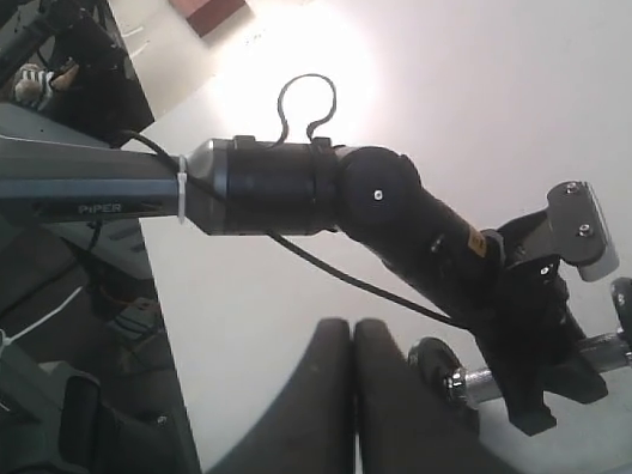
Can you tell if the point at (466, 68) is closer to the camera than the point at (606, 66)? no
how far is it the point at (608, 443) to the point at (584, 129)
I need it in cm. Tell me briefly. About 32.8 cm.
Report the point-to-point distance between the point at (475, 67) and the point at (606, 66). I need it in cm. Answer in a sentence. It's about 16.1 cm.
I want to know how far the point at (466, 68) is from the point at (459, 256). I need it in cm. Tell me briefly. Roughly 47.2 cm in a straight line.
